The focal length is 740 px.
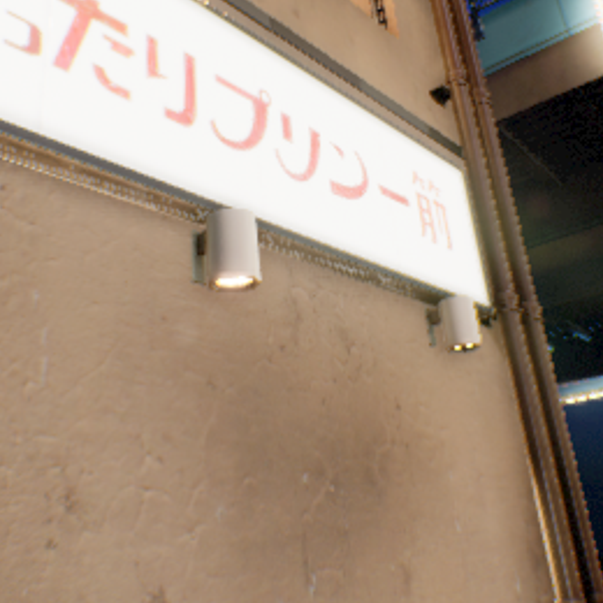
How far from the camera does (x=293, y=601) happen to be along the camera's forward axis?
4315 mm

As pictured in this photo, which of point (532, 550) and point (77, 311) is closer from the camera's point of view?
point (77, 311)

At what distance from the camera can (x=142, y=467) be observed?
3.75 m

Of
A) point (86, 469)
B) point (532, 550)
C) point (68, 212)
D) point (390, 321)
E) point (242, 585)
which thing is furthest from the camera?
point (532, 550)

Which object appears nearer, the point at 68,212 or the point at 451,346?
the point at 68,212

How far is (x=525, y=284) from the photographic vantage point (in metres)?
7.46

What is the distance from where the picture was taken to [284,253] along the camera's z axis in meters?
4.96

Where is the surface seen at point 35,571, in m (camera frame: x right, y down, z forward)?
(-1.05, 1.04, 3.23)

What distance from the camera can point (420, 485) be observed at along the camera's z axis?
5596 millimetres

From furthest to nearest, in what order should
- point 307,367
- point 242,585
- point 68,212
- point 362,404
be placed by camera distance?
1. point 362,404
2. point 307,367
3. point 242,585
4. point 68,212

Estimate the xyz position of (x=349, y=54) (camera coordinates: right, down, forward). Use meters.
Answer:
(0.45, -2.31, 6.60)

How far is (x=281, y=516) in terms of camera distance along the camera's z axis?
14.4ft

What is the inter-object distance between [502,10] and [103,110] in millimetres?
13189

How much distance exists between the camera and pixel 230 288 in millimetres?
4258

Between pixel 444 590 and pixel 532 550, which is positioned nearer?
pixel 444 590

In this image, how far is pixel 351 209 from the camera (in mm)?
5421

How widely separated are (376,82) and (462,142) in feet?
4.08

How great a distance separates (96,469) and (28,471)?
0.33m

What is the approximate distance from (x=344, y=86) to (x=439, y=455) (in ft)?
10.4

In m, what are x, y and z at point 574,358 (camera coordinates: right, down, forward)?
(12.01, 2.28, 32.93)

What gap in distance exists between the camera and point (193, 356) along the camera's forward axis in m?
4.17

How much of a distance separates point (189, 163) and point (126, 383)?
1.25 meters

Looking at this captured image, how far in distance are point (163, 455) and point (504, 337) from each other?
13.2 ft
